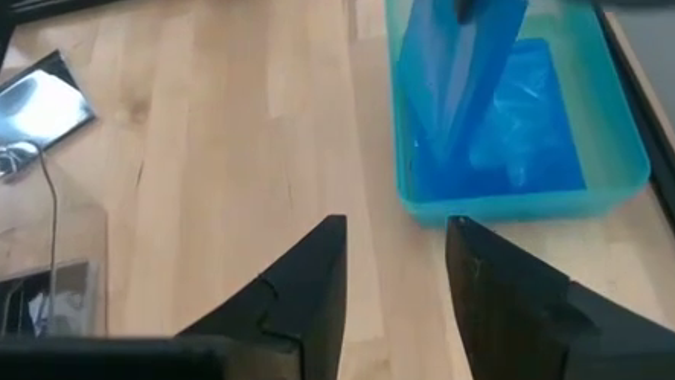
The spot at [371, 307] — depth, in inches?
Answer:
16.3 inches
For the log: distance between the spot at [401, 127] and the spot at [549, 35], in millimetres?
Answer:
185 millimetres
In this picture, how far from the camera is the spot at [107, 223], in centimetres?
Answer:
50.6 centimetres
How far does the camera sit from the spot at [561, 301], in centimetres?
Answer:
6.8 centimetres
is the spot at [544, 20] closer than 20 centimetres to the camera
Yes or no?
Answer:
no
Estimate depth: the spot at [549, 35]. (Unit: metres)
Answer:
0.489 metres
